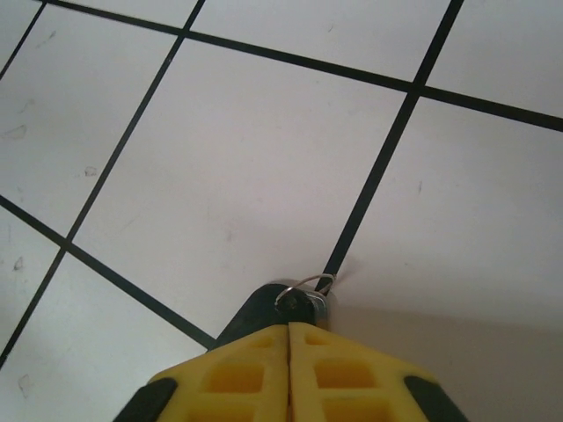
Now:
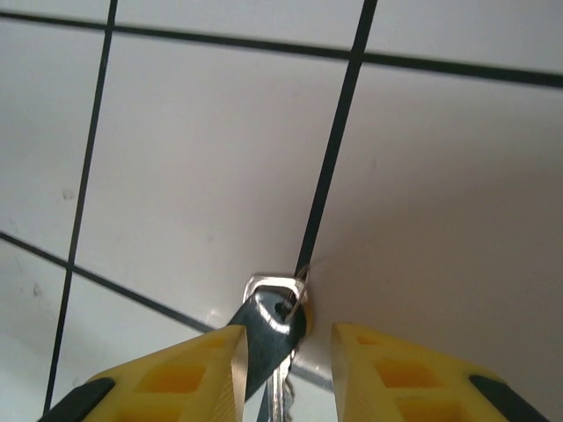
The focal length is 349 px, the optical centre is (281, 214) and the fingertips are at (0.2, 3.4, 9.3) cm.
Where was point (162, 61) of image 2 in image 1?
[225, 67]
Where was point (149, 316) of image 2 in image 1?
[137, 312]
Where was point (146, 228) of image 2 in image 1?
[162, 216]
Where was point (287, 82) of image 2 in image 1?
[343, 102]
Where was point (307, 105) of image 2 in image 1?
[359, 126]
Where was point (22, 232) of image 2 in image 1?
[26, 202]
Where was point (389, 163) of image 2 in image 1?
[435, 189]
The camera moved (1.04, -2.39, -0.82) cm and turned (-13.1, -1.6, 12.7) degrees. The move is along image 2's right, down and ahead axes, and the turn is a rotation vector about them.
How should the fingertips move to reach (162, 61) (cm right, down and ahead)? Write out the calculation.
Match in image 1: (225, 67)
Lens distortion: small
With the camera's turn undone = (225, 67) rotated by (13.1, 1.6, -12.7) degrees = (184, -19)
Parallax in y = -19 − 61 = -80 px
Pixels from centre = -19 − 214 = -233 px
Depth = (focal length × move down − pixels from centre × move ahead) / parallax = (349 × (-2.39) − (-233) × (-0.82)) / (-80) = (-834.11 − 191.06) / (-80) = -1025.17 / (-80) = 12.8 cm
Right of the camera = (x − centre x) × depth / focal length = (162 − 281) × 12.8 / 349 = -4.4 cm
Down from the camera = (y − centre y) × depth / focal length = (61 − 214) × 12.8 / 349 = -5.6 cm
From the fingertips = (right, down, depth) − fingertips = (-4.4, -5.6, 12.8) − (0.2, 3.4, 9.3) = (-4.6, -9.0, 3.5) cm
Between the fingers? no
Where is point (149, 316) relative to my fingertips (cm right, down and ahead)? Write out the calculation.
Match in image 1: (137, 312)
Lens distortion: small
With the camera's turn undone = (137, 312) rotated by (13.1, 1.6, -12.7) degrees = (169, 256)
Parallax in y = 256 − 316 = -60 px
Pixels from centre = 256 − 214 = 42 px
Depth = (focal length × move down − pixels from centre × move ahead) / parallax = (349 × (-2.39) − 42 × (-0.82)) / (-60) = (-834.11 − (-34.44)) / (-60) = -799.67 / (-60) = 13.3 cm
Right of the camera = (x − centre x) × depth / focal length = (149 − 281) × 13.3 / 349 = -5.0 cm
Down from the camera = (y − centre y) × depth / focal length = (316 − 214) × 13.3 / 349 = 3.9 cm
From the fingertips = (right, down, depth) − fingertips = (-5.0, 3.9, 13.3) − (0.2, 3.4, 9.3) = (-5.2, 0.5, 4.0) cm
Between the fingers? no
